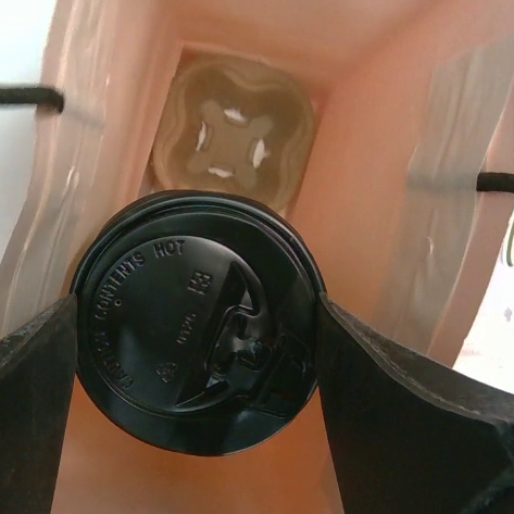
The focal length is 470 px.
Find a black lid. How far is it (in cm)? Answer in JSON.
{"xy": [199, 280], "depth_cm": 14.2}
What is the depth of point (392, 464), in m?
0.09
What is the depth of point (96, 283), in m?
0.14
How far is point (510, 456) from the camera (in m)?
0.05
